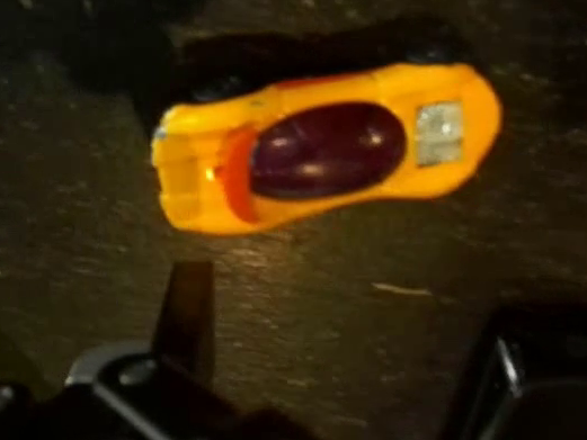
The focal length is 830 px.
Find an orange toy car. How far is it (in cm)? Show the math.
Position in the image: (330, 150)
Endpoints: (159, 177), (499, 112)
Size in the image = √((499 − 159)² + (177 − 112)²) = 346 px
Actual size ≈ 7.5 cm
Distance from the camera = focal length × actual size / size in the image = 830 × 7.5 / 346 = 18.0 cm
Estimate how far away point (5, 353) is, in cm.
20.9
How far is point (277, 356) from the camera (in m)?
0.221
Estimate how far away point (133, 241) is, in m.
0.199
